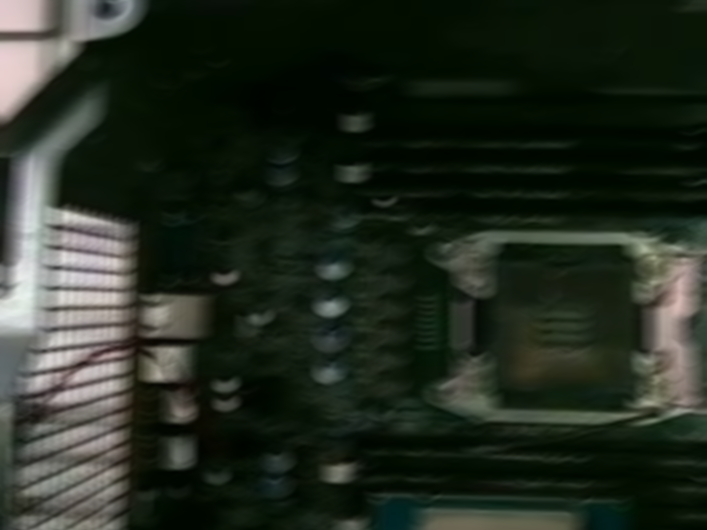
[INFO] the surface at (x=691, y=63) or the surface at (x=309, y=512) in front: The surface at (x=691, y=63)
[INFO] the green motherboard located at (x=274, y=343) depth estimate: 33 cm
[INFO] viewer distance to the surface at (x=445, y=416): 33 cm
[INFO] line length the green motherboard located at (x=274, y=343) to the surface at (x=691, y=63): 19 cm
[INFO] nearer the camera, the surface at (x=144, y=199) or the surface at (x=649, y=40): The surface at (x=649, y=40)
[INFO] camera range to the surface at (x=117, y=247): 29 cm
